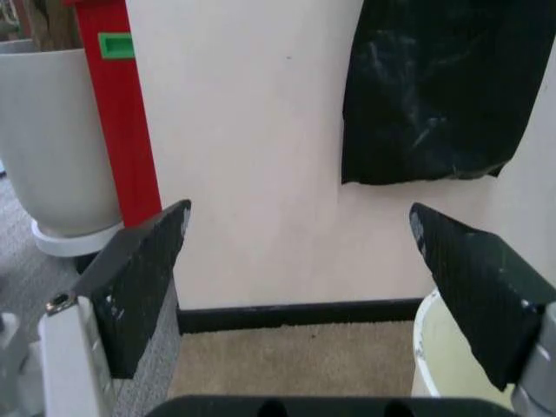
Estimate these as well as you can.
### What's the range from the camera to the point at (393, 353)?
674 mm.

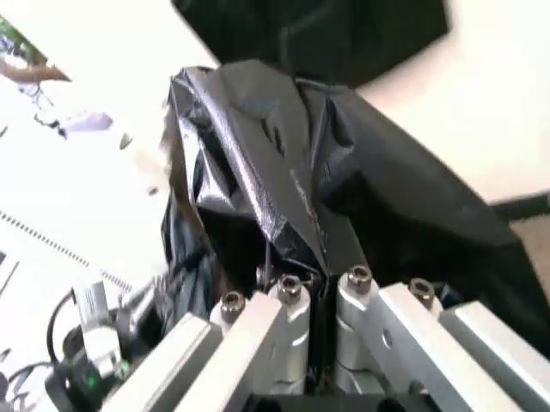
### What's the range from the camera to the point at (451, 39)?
397 mm.

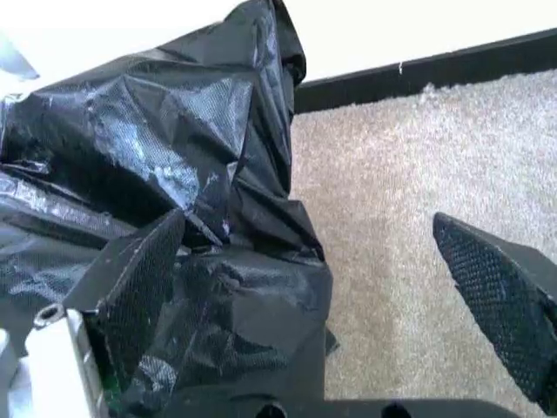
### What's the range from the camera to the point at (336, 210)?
457 mm.

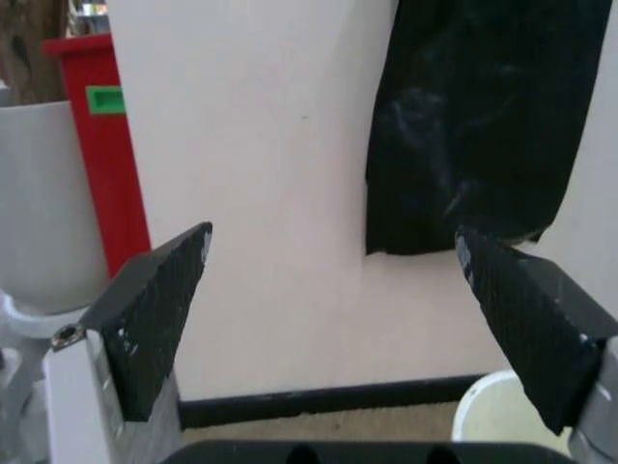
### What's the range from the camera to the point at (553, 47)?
448 mm.

